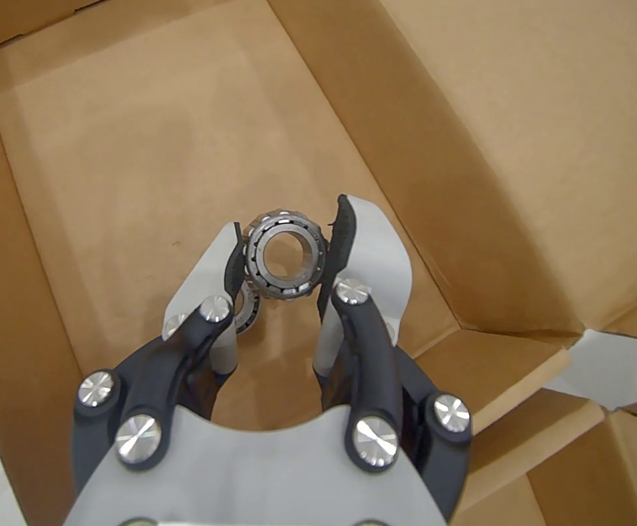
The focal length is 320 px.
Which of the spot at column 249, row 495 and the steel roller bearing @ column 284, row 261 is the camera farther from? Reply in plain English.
the steel roller bearing @ column 284, row 261

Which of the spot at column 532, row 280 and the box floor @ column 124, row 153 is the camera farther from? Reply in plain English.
the box floor @ column 124, row 153

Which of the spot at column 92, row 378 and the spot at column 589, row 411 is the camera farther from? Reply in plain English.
the spot at column 589, row 411

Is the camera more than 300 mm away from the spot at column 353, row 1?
no

